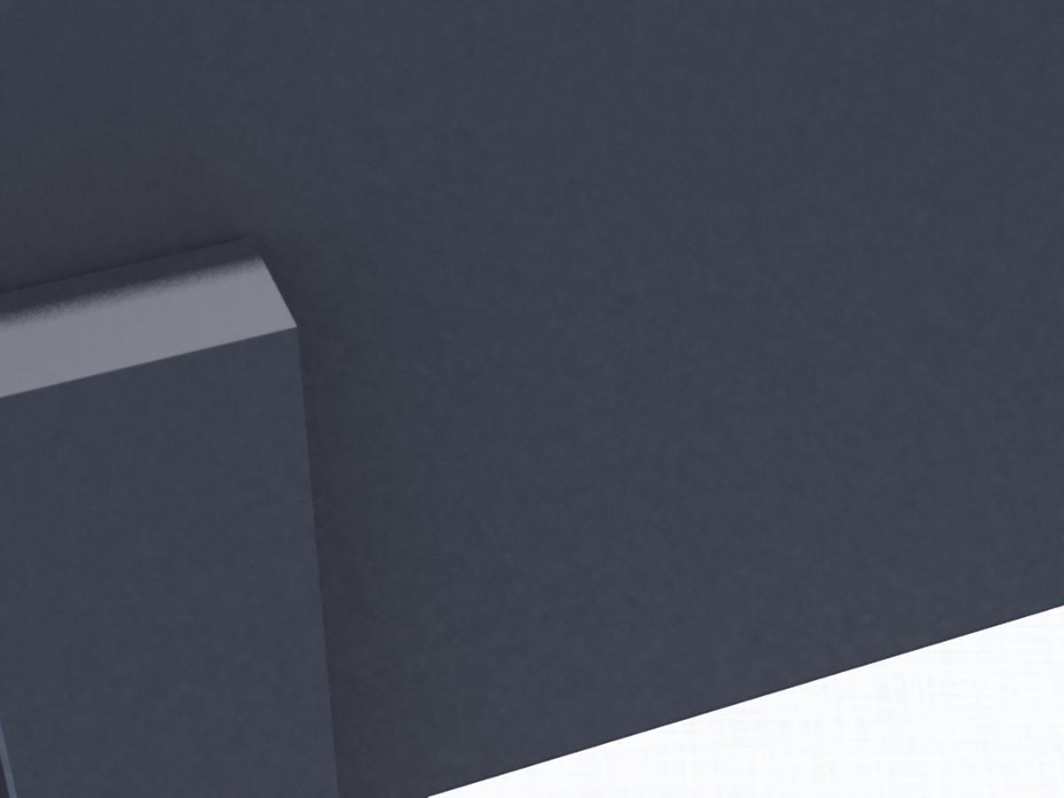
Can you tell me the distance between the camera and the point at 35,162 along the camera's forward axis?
0.353 m

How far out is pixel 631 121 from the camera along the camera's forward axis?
0.391 meters

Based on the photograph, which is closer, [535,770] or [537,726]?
[537,726]

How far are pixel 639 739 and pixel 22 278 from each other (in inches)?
13.40

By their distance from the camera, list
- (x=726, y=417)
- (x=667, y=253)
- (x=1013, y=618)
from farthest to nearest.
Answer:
(x=1013, y=618) > (x=726, y=417) > (x=667, y=253)

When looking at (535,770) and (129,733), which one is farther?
(535,770)

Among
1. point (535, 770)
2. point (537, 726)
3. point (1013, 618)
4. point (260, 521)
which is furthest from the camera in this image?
point (535, 770)

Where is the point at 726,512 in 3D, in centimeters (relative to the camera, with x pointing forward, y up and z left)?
(45.7, -2.2, -3.8)

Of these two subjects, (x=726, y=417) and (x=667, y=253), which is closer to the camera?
(x=667, y=253)

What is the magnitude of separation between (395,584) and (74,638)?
0.248ft

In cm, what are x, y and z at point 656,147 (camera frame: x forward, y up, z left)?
(39.6, 4.2, -2.1)

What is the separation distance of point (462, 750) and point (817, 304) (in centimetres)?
11.6

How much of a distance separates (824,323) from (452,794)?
0.850 ft

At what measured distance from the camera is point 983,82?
41.4 cm

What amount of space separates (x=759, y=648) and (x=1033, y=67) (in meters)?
0.137

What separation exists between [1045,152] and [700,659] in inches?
4.94

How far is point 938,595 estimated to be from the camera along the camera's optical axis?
19.58 inches

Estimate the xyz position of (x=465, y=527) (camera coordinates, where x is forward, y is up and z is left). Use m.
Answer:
(0.433, -0.024, 0.012)

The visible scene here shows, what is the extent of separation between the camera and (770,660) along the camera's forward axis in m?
0.489

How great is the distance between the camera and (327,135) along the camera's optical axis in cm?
37.0

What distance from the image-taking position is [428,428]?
41.5cm

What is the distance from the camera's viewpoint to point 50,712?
15.15 inches

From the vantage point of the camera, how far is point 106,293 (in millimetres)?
363
